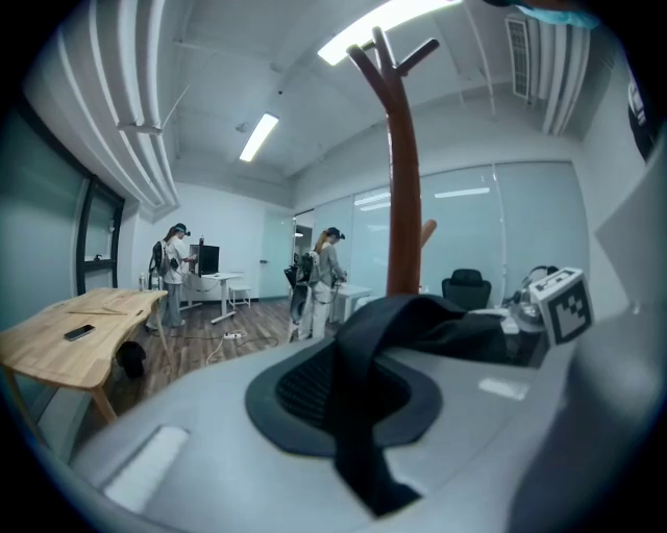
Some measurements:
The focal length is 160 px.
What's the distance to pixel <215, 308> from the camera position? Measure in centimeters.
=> 279.5
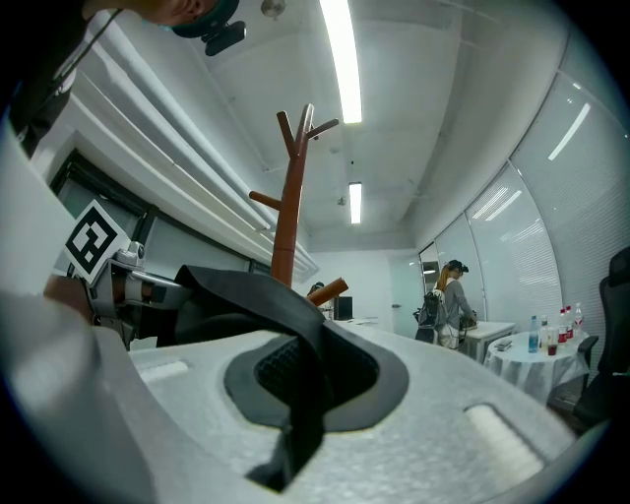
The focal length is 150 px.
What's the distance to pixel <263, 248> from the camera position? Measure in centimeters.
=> 245.0
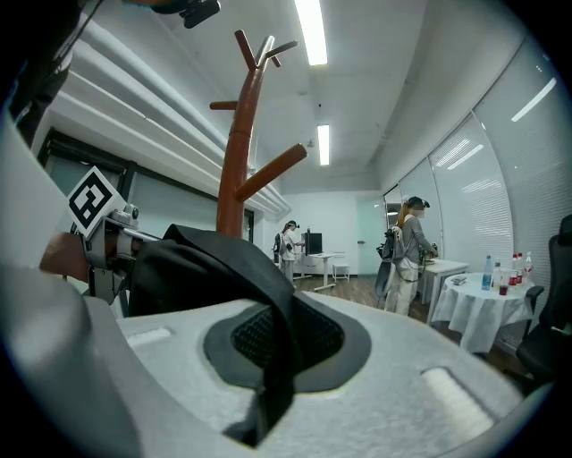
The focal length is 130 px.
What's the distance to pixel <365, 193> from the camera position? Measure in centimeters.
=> 381.0
